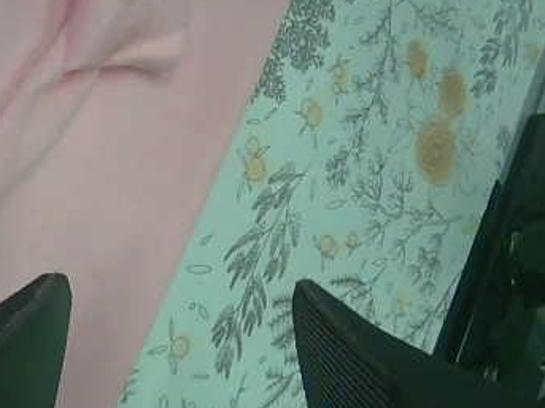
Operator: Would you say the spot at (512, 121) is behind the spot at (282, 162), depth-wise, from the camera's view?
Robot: Yes
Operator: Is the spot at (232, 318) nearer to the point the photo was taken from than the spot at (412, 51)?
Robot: Yes
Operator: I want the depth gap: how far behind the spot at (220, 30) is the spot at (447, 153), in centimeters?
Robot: 11.8 centimeters
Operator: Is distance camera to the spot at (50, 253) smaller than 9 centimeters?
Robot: No
